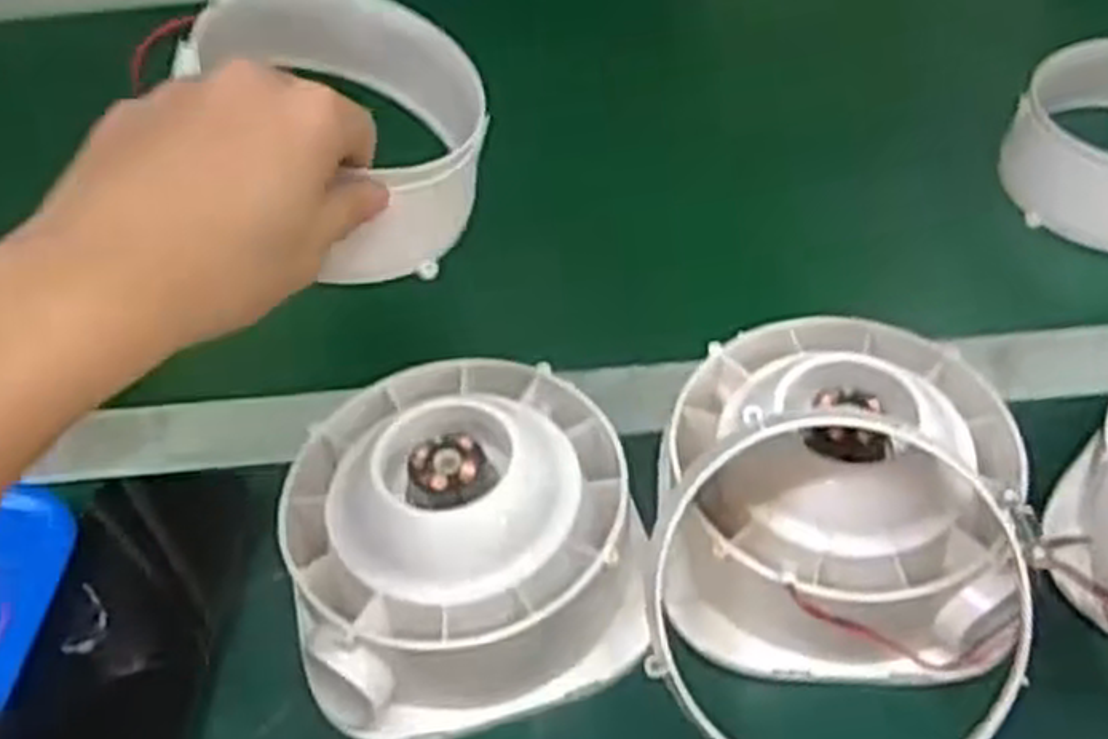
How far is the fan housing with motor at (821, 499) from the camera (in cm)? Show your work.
Edges: (657, 490), (1028, 490)
True size ~ 14.1 cm
Size in pixels = 1028 - 657 = 371 px
Focal length ~ 1180 px
Depth = focal length * true size / size in pixels = 1180 * 14.1 / 371 = 44.8 cm
